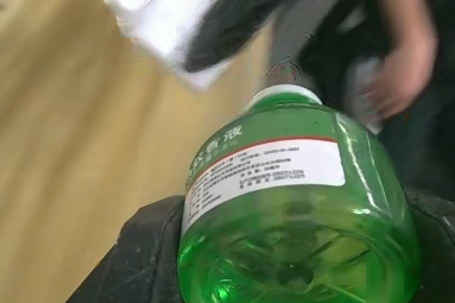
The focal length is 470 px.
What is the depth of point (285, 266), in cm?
8.1
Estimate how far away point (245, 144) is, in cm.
8.4
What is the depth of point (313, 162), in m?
0.077
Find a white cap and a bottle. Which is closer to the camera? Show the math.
White cap: at (282, 88), depth ≈ 11.2 cm
Bottle: at (301, 253), depth ≈ 7.8 cm
Depths: 7.8 < 11.2
Closer to the camera: bottle
